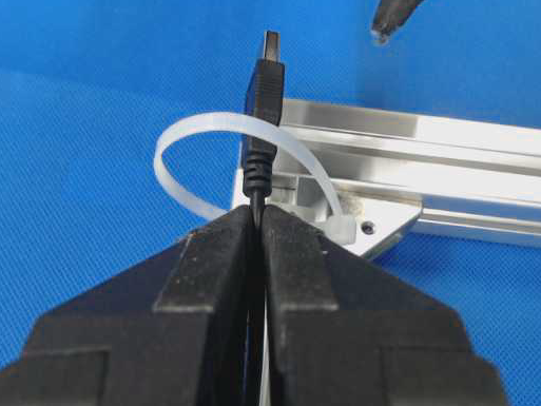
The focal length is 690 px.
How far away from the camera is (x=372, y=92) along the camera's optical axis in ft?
0.85

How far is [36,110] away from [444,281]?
0.15 meters

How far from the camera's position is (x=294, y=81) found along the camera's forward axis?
0.848 feet

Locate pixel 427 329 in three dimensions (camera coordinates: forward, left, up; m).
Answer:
(0.081, -0.018, -0.015)

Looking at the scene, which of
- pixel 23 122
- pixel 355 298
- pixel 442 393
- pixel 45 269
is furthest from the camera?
pixel 23 122

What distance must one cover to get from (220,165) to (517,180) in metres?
0.10

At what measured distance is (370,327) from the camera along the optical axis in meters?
0.08

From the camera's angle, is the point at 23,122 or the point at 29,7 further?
the point at 29,7

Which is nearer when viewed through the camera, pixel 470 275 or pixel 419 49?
pixel 470 275

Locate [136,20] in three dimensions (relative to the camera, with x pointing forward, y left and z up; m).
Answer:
(0.266, 0.052, 0.071)

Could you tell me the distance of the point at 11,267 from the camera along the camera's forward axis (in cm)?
21.4

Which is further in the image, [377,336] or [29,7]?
[29,7]

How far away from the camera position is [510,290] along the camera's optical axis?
225mm

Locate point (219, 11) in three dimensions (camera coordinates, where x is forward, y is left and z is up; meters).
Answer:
(0.272, 0.020, 0.076)

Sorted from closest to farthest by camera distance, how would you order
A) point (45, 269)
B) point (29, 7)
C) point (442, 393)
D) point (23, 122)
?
1. point (442, 393)
2. point (45, 269)
3. point (23, 122)
4. point (29, 7)

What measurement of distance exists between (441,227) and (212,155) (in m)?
0.08

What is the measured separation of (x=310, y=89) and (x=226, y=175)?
0.05 meters

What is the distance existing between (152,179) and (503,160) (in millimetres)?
114

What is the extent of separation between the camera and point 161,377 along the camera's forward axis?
73 millimetres

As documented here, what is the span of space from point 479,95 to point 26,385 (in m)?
0.23

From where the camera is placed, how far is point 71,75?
251mm

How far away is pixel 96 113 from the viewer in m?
0.24

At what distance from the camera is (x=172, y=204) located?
9.05 inches
